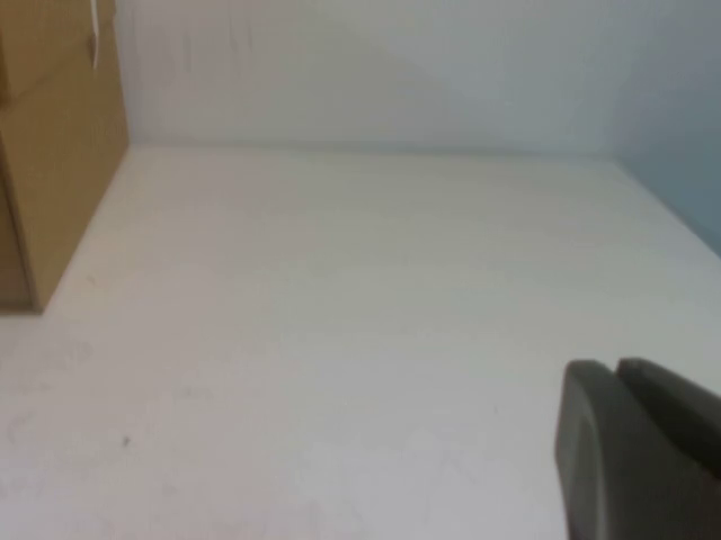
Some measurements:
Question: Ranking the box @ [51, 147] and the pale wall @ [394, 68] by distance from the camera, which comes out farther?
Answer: pale wall

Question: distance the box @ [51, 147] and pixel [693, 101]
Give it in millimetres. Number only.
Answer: 623

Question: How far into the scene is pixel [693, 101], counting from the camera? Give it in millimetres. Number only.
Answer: 718

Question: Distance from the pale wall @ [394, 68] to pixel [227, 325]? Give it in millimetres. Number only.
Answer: 396

